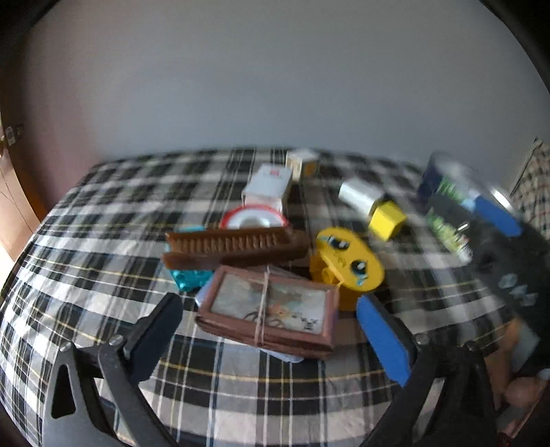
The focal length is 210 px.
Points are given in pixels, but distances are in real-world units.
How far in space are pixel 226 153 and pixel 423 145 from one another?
41.2 centimetres

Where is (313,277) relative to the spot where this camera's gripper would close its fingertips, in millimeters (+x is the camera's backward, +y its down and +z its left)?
(-38, 0, -37)

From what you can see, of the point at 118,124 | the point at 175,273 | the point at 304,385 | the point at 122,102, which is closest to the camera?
the point at 304,385

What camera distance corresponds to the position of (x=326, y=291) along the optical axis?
4.35 inches

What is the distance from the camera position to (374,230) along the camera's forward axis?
0.210 m

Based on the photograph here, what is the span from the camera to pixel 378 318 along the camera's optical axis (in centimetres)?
8.1

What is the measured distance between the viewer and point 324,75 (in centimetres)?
26.7

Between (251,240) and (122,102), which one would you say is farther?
(122,102)

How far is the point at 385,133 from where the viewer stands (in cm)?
32.9

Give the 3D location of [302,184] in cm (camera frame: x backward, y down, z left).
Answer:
(-27.0, -6.7, -4.4)

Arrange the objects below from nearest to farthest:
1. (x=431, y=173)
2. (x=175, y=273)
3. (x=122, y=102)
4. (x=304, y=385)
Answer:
(x=304, y=385) → (x=175, y=273) → (x=431, y=173) → (x=122, y=102)

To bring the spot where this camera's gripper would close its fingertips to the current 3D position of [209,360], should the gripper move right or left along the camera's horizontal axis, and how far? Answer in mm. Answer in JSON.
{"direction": "left", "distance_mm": 39}

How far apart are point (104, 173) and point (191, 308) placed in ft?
1.226

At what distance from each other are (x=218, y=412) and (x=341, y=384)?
0.080 m

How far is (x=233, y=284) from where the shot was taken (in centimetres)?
11.3

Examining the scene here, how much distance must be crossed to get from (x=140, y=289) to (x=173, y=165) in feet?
0.781

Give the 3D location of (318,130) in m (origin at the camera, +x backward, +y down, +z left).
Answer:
(-0.340, -0.189, -0.091)

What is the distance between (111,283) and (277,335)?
0.533ft

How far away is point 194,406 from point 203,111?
15.79 inches

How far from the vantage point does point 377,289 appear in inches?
6.17

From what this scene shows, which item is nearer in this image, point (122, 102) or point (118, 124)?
point (122, 102)

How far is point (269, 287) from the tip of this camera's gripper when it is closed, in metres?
0.019

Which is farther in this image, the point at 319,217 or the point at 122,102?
the point at 122,102

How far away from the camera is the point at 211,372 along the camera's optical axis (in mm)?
111

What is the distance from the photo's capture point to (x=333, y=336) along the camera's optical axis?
93 millimetres

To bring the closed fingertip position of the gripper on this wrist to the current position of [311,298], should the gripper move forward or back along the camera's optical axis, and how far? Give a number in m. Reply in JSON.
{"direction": "back", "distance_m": 0.023}

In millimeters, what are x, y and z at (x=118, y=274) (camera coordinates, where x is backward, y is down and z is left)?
(-161, 37, 143)
